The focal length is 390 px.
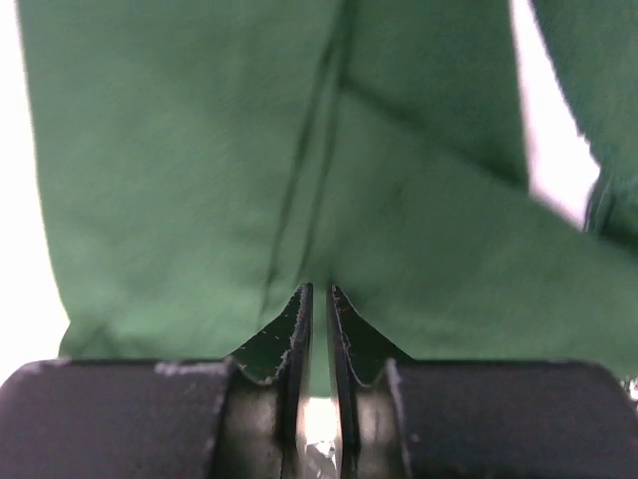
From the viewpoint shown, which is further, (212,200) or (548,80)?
(212,200)

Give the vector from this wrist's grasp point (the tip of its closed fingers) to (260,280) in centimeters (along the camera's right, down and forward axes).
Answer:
(-2.3, -0.5, 0.7)

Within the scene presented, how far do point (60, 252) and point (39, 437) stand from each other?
0.174 metres

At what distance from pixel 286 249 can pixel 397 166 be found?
5.2 cm

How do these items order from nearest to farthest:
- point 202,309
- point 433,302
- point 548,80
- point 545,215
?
1. point 548,80
2. point 545,215
3. point 433,302
4. point 202,309

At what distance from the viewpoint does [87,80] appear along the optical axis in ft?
0.402

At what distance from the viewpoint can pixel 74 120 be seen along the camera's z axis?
0.436ft

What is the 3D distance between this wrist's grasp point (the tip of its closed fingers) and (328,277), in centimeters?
1.0

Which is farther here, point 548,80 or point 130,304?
point 130,304

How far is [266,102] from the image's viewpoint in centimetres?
11.7

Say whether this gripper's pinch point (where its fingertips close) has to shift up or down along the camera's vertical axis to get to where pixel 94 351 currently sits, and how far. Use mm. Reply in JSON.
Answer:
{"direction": "down", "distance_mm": 38}

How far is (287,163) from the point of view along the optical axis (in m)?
0.127

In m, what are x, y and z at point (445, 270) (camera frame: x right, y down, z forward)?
(0.041, 0.009, 0.131)

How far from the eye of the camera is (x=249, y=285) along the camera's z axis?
15.9 centimetres

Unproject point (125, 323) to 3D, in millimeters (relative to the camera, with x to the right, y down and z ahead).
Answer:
(-96, 39, 188)

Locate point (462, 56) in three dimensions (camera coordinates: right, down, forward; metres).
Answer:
(0.035, -0.047, 0.098)

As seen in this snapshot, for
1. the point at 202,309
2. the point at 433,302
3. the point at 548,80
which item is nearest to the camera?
the point at 548,80

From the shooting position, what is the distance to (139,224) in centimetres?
15.4

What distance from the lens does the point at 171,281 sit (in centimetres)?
16.7

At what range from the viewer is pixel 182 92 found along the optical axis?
12.0cm

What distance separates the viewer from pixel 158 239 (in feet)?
0.514

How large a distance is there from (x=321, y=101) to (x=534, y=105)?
5.7 centimetres

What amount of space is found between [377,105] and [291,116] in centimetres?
2.6

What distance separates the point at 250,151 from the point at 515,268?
0.094m

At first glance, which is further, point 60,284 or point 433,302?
point 60,284

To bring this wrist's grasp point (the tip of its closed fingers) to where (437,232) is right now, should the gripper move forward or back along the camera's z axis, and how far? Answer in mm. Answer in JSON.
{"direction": "back", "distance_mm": 24}

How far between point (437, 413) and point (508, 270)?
102mm
